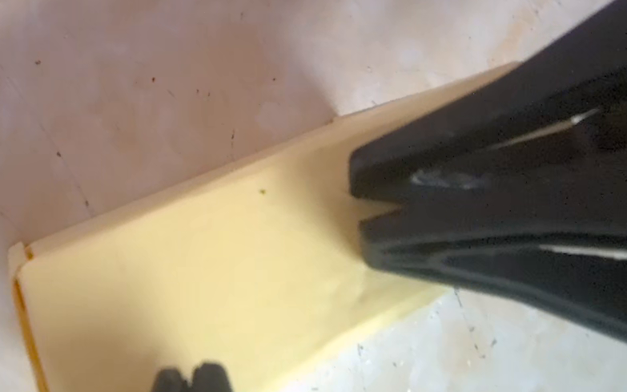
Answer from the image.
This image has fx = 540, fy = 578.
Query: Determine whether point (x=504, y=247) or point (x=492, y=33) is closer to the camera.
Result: point (x=504, y=247)
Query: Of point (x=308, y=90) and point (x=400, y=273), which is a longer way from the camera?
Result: point (x=308, y=90)
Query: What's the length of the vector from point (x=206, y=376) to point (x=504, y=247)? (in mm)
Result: about 59 mm
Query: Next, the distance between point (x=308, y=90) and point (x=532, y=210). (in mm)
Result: about 157 mm
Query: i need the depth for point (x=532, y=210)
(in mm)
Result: about 108 mm
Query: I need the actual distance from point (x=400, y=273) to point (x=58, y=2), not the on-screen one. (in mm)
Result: about 160 mm
